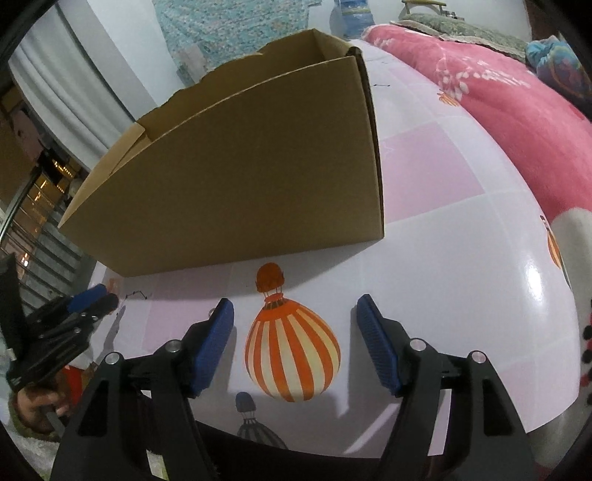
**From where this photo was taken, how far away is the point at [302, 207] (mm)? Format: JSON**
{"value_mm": 115}

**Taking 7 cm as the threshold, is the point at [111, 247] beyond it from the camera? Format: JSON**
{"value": true}

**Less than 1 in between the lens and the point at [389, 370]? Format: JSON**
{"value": false}

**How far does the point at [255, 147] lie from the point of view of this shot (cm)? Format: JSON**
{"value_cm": 8.2}

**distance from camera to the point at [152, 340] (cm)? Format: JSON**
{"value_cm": 16.3}

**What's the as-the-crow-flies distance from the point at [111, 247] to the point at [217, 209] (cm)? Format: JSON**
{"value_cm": 13.0}

